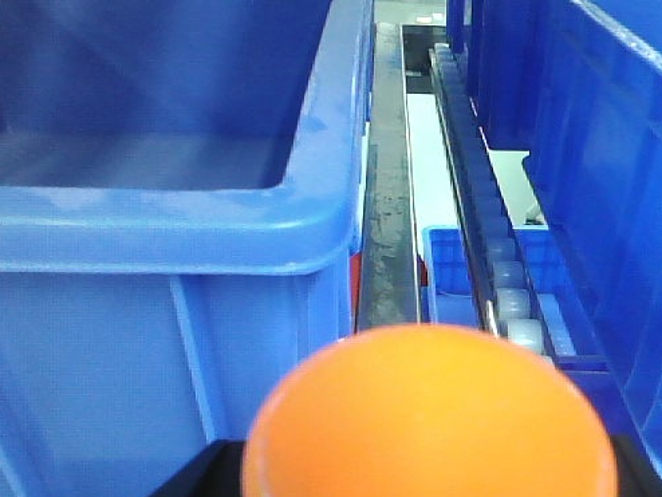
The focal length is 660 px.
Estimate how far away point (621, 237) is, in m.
0.36
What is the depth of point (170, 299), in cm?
16.8
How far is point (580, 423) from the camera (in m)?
0.08
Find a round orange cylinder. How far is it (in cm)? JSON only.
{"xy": [428, 444], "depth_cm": 7.5}
